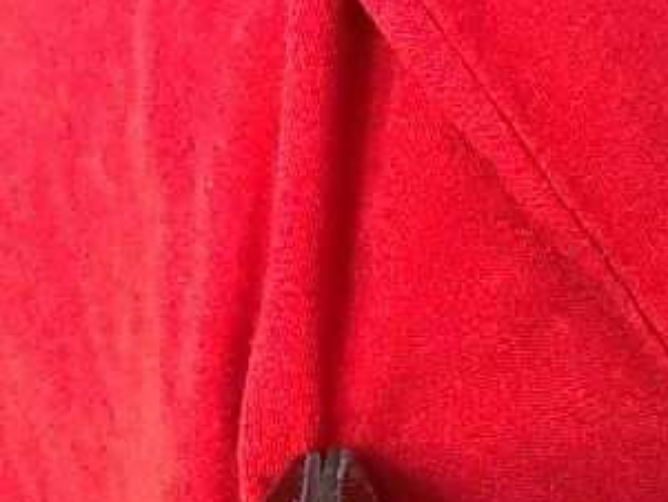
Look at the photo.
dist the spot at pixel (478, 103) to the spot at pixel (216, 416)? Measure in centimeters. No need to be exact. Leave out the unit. 7
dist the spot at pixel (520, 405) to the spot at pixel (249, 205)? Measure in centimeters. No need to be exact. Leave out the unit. 5
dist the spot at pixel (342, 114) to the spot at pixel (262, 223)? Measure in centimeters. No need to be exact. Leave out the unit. 2
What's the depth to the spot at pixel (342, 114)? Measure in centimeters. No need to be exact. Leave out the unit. 13
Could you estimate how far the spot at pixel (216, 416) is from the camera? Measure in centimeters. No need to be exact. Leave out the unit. 14
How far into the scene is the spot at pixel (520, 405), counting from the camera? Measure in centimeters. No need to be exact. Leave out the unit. 12
